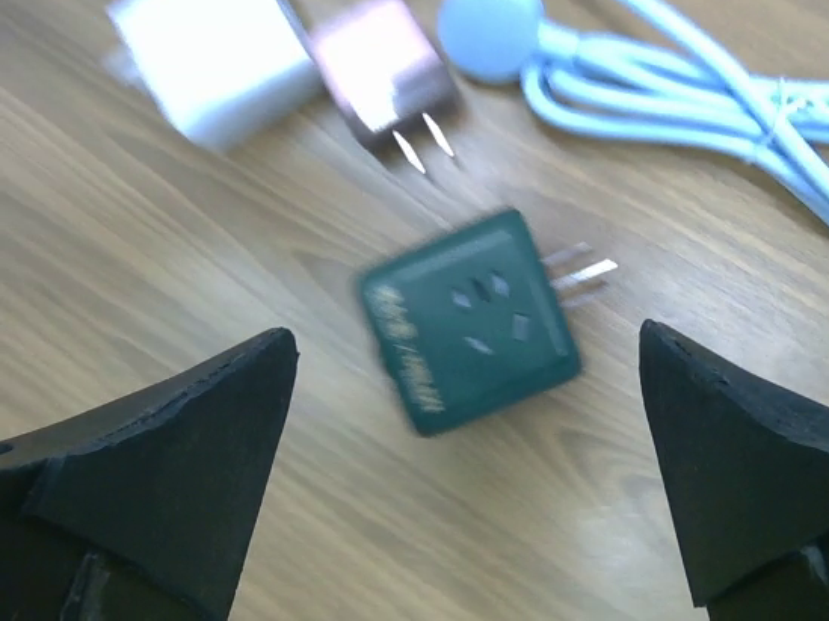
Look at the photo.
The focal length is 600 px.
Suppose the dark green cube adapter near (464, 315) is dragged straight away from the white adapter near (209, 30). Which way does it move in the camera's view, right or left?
Right.
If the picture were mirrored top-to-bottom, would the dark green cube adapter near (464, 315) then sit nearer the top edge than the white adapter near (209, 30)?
Yes.
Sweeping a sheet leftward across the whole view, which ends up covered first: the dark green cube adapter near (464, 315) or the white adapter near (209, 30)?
The dark green cube adapter.
